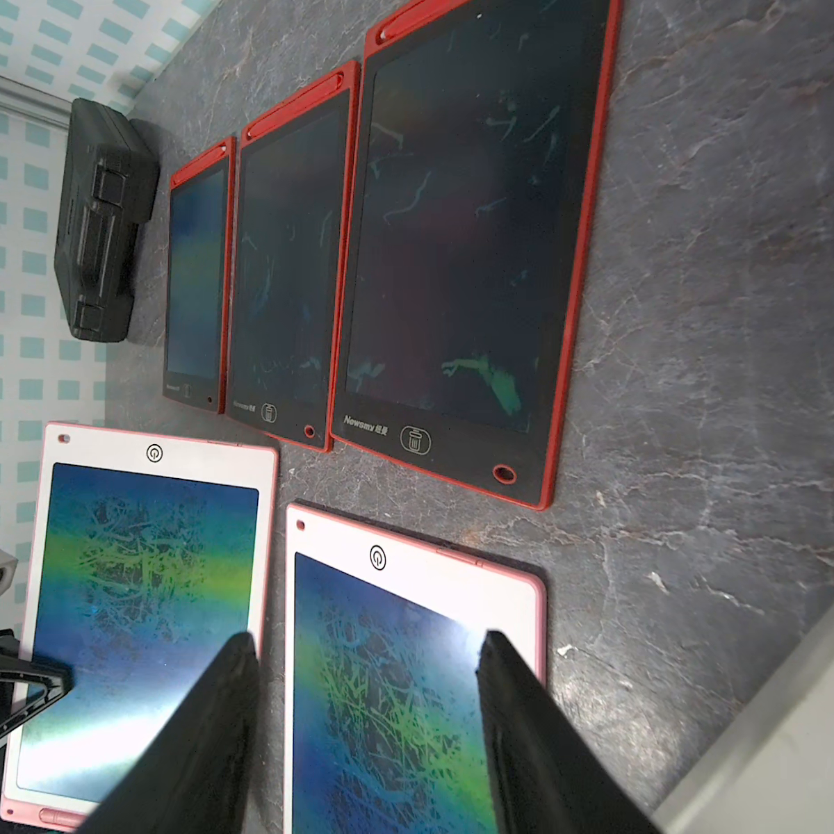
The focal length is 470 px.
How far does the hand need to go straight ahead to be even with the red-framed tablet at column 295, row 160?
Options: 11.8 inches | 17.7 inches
11.8 inches

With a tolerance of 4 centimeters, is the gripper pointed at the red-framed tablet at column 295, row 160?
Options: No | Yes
No

